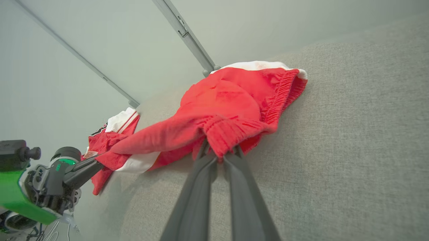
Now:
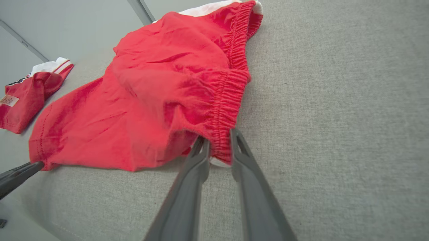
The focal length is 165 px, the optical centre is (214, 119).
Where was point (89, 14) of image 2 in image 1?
[151, 54]
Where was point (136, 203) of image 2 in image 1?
out of view
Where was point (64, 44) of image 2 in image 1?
[134, 78]
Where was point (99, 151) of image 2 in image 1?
out of view
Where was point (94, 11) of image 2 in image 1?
[155, 52]
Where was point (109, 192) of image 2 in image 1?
out of view
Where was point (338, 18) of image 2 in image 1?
out of view
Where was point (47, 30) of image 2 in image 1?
[120, 68]
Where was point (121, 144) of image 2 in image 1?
out of view
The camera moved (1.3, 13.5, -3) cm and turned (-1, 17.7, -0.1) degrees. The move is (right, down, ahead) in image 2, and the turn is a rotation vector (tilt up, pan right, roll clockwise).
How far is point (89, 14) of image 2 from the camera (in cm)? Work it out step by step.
In image 1: (151, 54)
Lens distortion: too large to triangulate
Depth by eye ≈ 71.7 cm
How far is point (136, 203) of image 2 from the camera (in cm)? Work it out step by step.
In image 1: out of view, so can't triangulate
Depth by eye ≈ 13.1 cm
